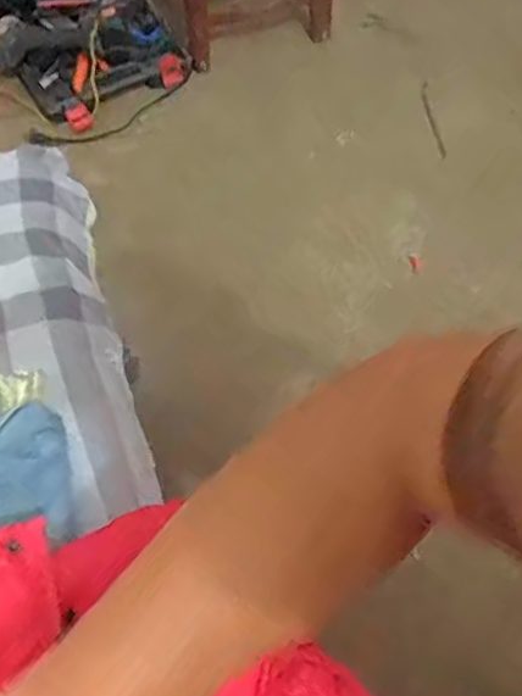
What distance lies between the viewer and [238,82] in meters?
1.397

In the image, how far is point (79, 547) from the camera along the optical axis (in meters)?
0.491

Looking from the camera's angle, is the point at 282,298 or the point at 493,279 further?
the point at 282,298

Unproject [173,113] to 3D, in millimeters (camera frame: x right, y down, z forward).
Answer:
(-155, -417, 1268)

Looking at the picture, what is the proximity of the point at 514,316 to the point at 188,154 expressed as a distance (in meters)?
0.610

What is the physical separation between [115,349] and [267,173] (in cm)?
66.0

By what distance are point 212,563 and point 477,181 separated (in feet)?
3.641

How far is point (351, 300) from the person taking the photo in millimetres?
1082

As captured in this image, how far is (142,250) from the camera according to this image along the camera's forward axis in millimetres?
1267

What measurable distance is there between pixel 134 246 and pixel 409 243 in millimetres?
475

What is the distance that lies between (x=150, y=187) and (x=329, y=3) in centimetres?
47.3

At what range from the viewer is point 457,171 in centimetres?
128.8

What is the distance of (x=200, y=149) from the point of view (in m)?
1.254

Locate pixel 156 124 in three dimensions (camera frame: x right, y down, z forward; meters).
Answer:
(-0.183, -0.392, 1.253)

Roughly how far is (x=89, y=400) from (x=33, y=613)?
8.35 inches

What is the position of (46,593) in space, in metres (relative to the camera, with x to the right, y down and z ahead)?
(-0.133, 0.152, 0.458)

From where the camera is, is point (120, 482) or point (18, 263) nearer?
point (120, 482)

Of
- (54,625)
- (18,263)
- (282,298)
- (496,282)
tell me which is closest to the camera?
(54,625)

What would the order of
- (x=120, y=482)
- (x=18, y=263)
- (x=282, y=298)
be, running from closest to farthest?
(x=120, y=482) → (x=18, y=263) → (x=282, y=298)

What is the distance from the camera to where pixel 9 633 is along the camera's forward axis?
433 mm

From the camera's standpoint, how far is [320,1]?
128.9 centimetres

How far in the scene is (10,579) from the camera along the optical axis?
17.82 inches

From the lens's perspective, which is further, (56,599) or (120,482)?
(120,482)
